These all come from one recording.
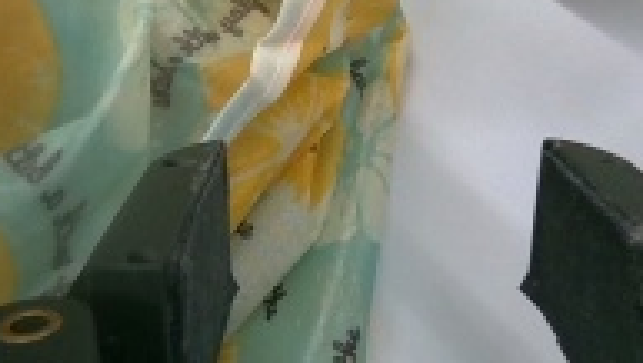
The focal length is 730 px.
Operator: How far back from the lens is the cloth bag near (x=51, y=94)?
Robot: 104mm
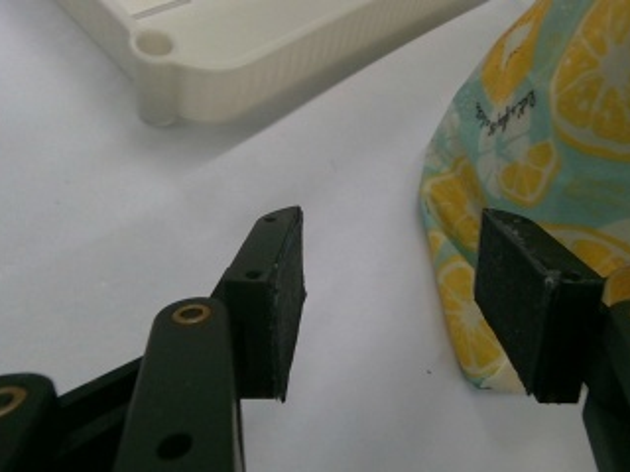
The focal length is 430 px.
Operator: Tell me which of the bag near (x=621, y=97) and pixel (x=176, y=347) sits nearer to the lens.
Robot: pixel (x=176, y=347)
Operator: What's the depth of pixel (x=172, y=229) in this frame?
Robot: 171mm
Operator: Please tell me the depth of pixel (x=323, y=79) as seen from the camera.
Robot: 229mm
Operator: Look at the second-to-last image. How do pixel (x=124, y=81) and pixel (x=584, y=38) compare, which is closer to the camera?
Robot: pixel (x=124, y=81)
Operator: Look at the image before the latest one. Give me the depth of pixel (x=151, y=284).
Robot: 69mm
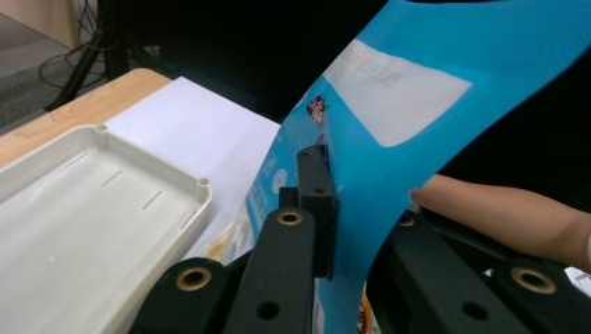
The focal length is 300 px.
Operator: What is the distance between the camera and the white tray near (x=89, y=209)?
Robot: 365mm
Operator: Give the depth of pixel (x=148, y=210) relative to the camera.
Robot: 388mm
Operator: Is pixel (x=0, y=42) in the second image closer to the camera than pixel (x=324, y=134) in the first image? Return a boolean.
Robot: false
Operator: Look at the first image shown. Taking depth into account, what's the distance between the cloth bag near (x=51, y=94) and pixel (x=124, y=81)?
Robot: 10mm
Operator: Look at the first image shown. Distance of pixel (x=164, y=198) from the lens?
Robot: 84mm
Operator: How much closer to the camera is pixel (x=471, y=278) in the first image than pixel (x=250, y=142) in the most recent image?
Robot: 396mm
